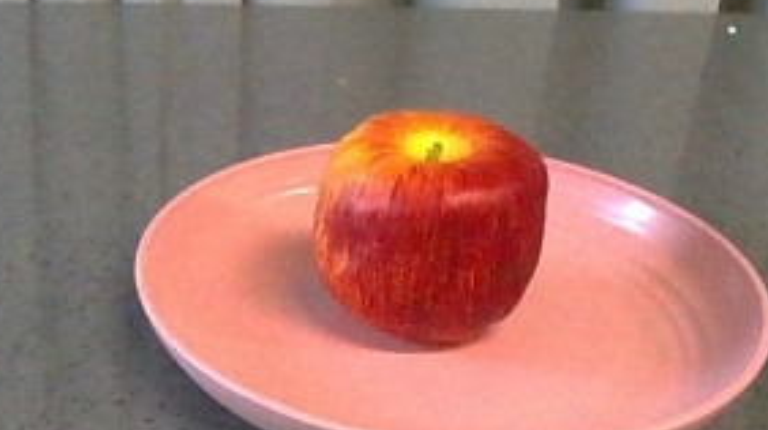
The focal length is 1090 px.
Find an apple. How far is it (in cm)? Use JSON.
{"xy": [428, 227], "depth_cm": 30.7}
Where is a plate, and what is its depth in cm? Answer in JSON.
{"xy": [646, 368], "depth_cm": 33.3}
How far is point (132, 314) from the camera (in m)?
0.371
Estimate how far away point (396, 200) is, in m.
0.309
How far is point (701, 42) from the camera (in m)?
0.676
